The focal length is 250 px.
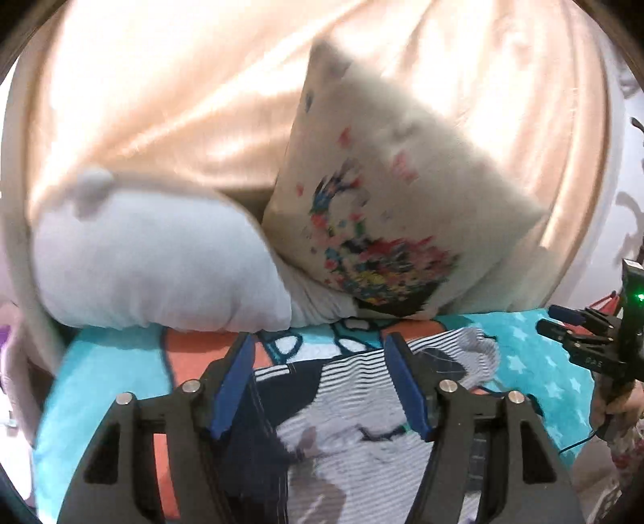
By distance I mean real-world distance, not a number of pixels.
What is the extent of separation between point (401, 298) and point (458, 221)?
0.397 ft

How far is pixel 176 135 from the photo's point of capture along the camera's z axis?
0.23 m

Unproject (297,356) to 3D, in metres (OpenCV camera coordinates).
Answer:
(-0.028, 0.104, 0.291)

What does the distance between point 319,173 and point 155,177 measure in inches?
6.38

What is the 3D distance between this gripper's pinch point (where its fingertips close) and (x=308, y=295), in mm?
168

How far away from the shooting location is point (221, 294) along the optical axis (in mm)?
220

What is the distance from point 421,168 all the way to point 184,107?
28.4 centimetres

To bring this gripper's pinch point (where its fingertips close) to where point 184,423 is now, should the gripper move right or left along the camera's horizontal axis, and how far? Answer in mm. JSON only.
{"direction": "left", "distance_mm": 40}

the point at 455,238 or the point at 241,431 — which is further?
the point at 455,238

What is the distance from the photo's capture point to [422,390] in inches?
2.81

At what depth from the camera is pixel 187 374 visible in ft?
0.77

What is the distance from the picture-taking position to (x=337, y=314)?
12.77 inches

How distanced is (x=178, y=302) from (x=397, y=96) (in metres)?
0.26

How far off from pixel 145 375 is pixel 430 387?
286 millimetres

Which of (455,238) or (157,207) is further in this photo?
(455,238)

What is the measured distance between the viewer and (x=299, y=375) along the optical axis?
24.5 cm

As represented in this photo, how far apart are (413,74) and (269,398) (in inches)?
17.25

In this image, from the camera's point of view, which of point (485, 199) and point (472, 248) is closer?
point (485, 199)

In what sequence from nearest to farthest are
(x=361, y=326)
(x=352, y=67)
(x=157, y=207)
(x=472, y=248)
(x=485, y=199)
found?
(x=352, y=67), (x=157, y=207), (x=485, y=199), (x=472, y=248), (x=361, y=326)

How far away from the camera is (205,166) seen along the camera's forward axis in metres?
0.24

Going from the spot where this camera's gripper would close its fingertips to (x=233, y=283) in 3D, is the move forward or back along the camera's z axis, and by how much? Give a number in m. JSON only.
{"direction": "forward", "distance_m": 0.092}

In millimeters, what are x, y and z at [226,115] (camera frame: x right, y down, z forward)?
(-113, -188, 239)

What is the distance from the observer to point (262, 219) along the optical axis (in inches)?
11.40

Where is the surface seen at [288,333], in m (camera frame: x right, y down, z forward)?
(-0.042, 0.082, 0.318)

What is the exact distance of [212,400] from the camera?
0.07 metres

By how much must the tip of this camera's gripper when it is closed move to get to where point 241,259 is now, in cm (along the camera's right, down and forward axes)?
(-7.3, -4.6, 9.2)

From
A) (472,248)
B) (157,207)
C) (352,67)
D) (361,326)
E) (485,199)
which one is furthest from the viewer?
(361,326)
